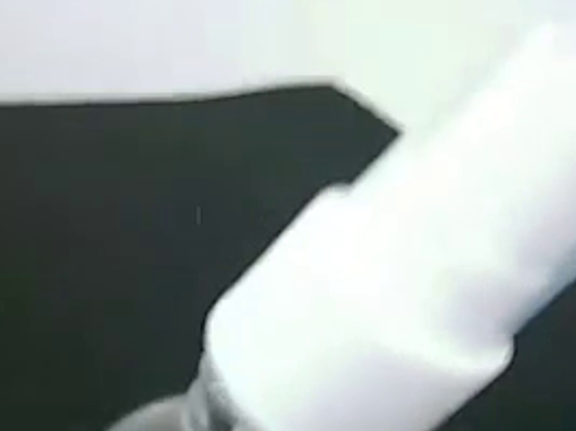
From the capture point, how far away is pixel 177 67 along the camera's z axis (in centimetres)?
69.7

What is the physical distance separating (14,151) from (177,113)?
87 mm

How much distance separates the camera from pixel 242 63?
2.112 ft

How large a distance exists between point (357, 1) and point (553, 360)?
291 mm

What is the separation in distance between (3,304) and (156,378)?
0.051 metres

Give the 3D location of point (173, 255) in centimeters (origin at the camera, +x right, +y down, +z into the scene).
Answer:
(-3.7, 1.3, 32.2)

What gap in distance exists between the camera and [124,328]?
0.277m

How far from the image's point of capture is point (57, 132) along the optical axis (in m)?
0.377

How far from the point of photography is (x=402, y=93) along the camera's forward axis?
1.806ft

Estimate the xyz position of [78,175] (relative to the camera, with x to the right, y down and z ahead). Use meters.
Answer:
(-0.075, -0.015, 0.353)

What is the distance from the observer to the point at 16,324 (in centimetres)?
26.4

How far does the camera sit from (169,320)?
287 mm

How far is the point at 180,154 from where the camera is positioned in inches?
15.36

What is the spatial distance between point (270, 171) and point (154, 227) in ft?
0.249

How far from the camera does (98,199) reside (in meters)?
0.343

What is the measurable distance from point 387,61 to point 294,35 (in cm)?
7.4

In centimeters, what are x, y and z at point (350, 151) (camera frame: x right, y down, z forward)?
(2.6, -2.6, 43.0)
